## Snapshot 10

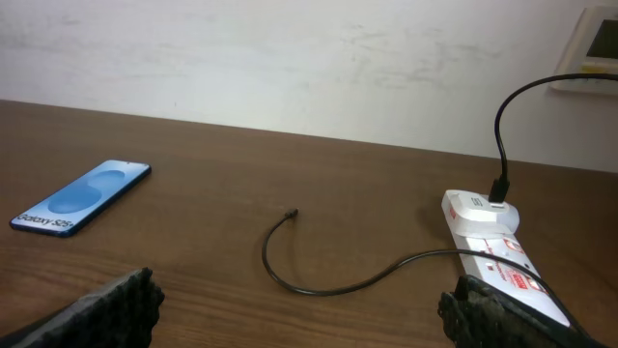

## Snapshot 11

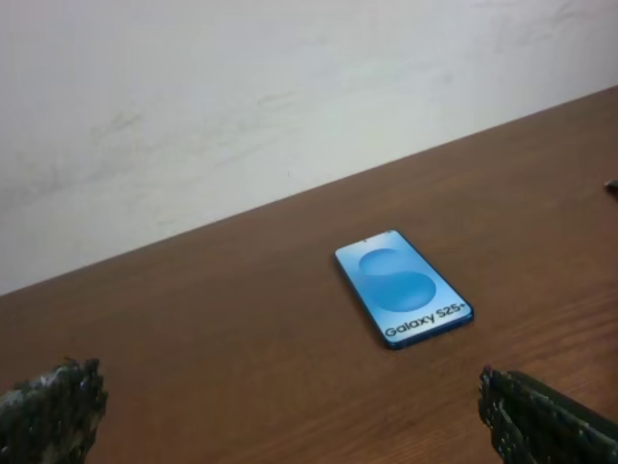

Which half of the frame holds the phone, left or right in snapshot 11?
right
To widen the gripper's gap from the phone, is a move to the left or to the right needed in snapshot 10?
right
